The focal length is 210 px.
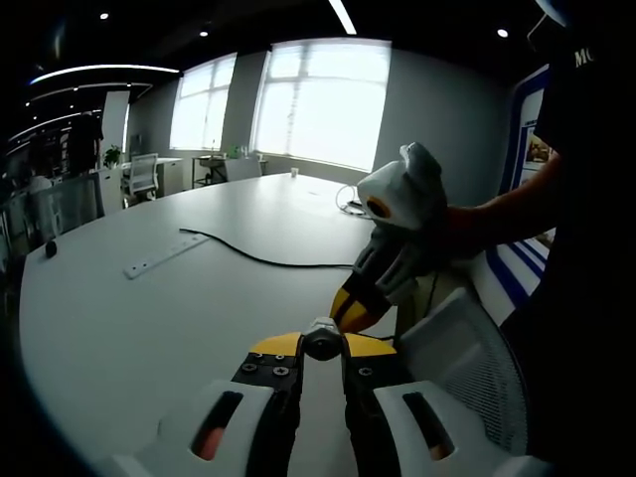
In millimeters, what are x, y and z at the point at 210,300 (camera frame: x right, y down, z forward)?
(-226, 120, 371)

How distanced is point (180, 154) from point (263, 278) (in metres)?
4.453

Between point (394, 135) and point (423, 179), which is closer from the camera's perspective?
point (423, 179)

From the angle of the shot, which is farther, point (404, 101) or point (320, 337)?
point (404, 101)

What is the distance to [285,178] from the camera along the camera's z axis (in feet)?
6.052

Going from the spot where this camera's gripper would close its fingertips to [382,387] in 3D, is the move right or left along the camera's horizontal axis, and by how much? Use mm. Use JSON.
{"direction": "right", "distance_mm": 18}

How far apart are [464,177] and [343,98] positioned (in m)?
1.694

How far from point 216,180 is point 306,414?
3546 millimetres

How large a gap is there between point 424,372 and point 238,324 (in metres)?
0.330

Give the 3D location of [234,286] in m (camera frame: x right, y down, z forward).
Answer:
(-0.195, 0.101, 0.430)

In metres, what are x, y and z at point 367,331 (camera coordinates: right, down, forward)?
(0.088, 0.176, 0.377)

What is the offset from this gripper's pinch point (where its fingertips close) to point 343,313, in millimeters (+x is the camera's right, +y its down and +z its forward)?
(19, 18, 97)

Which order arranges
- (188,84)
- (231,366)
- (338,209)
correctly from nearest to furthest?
(231,366), (338,209), (188,84)

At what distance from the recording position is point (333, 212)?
3.507 feet

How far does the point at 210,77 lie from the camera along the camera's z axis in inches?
103.21

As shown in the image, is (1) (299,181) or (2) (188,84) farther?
(2) (188,84)

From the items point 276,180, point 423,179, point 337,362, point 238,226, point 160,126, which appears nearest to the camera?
point 423,179

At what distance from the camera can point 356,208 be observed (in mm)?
1213

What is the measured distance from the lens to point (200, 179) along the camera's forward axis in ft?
9.903

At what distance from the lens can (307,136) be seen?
2.477m

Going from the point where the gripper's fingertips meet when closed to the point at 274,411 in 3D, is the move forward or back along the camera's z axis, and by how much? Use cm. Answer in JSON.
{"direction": "back", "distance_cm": 6.6}

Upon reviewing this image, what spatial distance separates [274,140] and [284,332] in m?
2.857

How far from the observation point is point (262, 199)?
108.6 cm

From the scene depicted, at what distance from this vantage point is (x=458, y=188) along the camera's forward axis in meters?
1.941

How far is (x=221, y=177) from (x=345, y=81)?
2.348 m

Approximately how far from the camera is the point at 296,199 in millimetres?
1190

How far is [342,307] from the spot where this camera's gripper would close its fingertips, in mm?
100
